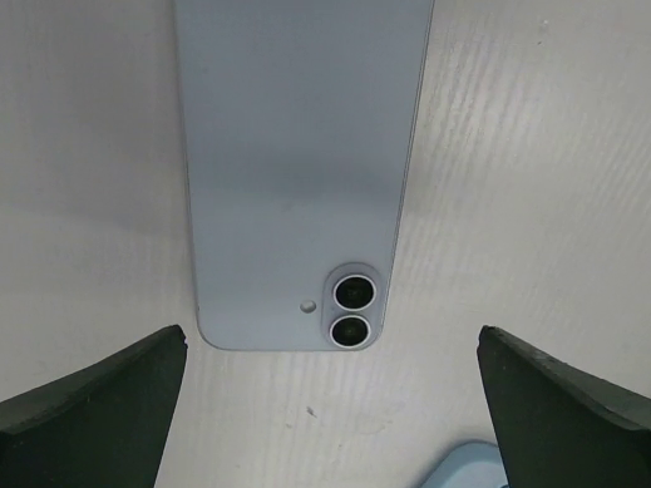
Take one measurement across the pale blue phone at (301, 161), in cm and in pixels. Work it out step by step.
Physical size ≈ 7.2 cm
Edges: (186, 161), (409, 161)
Size in pixels = 409 - 186 = 223 px
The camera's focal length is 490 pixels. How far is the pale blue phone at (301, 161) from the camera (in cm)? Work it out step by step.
Depth = focal length · physical size / size in pixels = 490 · 7.2 / 223 = 15.8 cm
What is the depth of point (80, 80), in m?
0.144
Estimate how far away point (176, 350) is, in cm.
14.1
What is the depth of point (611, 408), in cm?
8.5
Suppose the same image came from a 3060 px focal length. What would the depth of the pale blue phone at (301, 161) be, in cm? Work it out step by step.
Depth = focal length · physical size / size in pixels = 3060 · 7.2 / 223 = 98.8 cm
